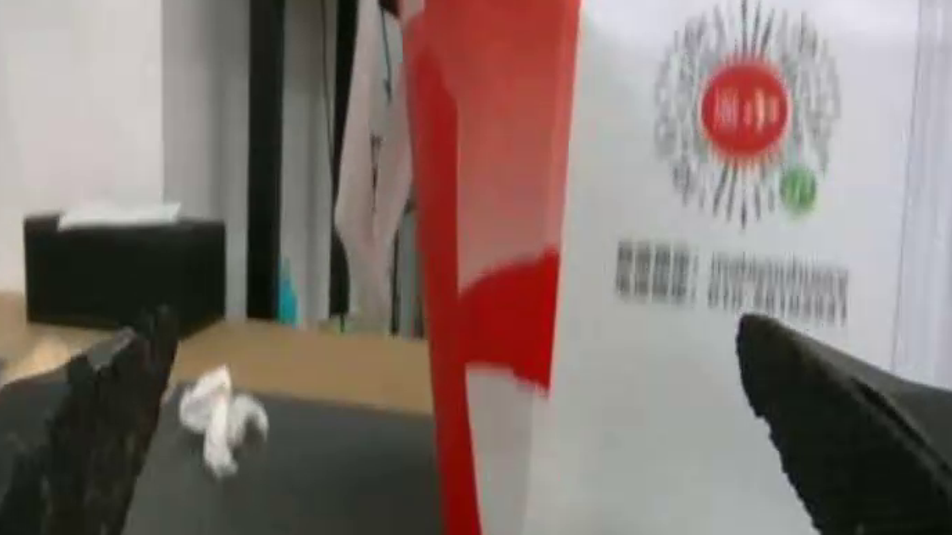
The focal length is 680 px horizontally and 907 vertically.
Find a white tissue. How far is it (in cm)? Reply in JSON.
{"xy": [216, 414], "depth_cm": 49.8}
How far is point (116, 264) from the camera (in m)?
0.788
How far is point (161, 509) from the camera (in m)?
0.441
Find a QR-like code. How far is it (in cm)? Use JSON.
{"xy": [653, 271], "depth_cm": 19.2}
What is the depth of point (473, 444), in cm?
22.9
